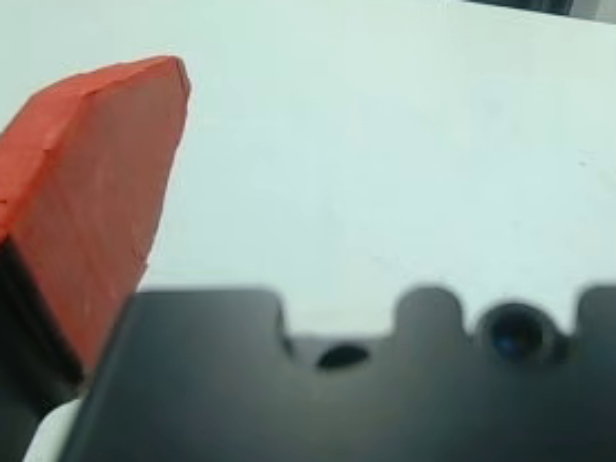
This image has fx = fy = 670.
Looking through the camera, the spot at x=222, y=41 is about 425 millimetres away.
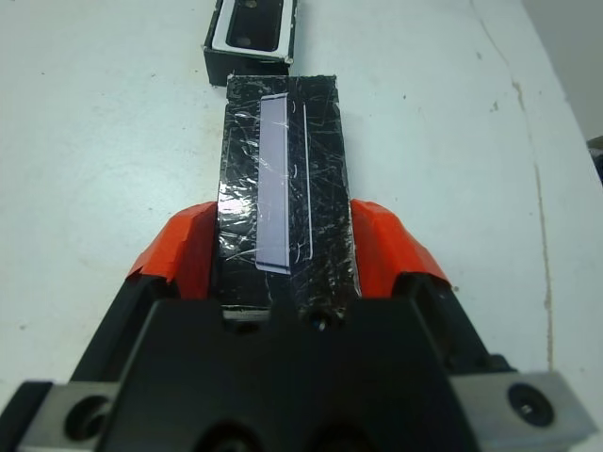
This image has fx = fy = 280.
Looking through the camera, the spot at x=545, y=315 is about 135 millimetres away.
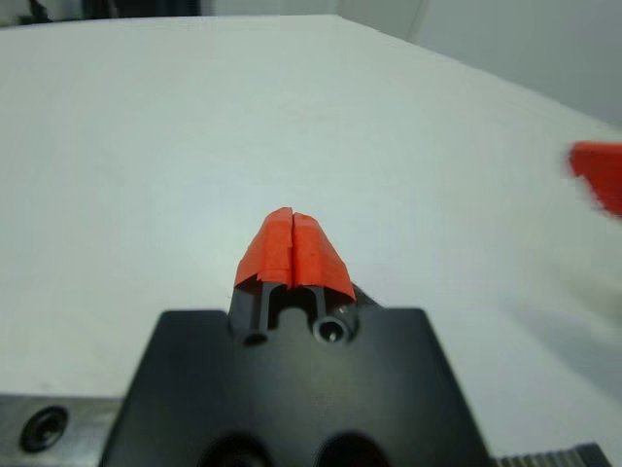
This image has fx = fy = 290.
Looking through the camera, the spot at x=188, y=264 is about 142 millimetres away.
